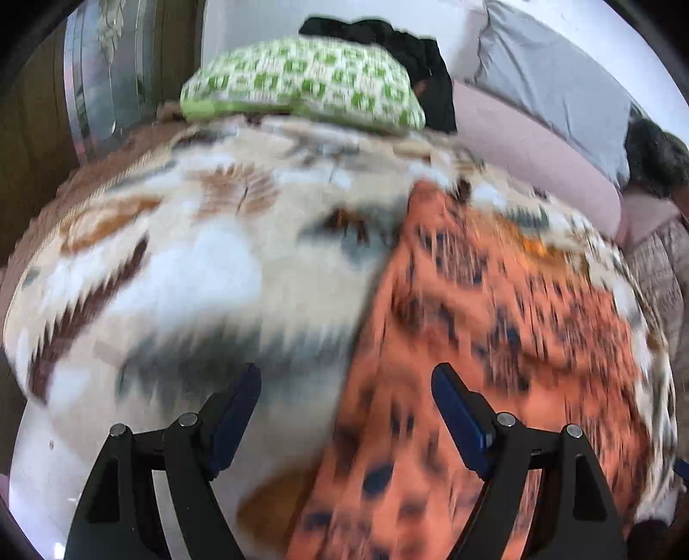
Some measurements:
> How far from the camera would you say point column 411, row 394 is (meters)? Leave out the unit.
0.164
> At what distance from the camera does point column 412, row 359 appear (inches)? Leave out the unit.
7.2
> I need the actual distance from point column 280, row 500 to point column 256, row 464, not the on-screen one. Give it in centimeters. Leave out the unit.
2.8
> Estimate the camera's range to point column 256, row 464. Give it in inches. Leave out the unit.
5.0
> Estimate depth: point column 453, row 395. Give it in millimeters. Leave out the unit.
88
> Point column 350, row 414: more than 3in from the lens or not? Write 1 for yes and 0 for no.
1
